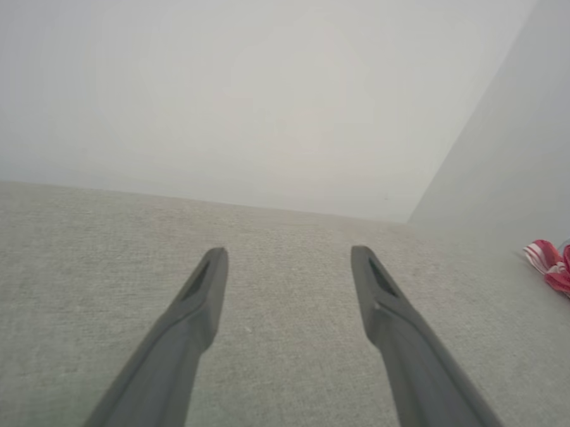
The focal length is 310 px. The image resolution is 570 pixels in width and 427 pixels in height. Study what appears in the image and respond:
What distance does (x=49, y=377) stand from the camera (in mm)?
137

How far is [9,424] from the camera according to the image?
4.73 inches

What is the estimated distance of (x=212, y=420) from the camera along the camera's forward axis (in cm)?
14.1

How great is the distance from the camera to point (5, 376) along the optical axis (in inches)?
5.24

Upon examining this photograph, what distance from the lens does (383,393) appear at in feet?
0.56

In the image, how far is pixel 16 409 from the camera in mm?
125

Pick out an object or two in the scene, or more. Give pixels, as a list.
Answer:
- pale wall [205, 81]
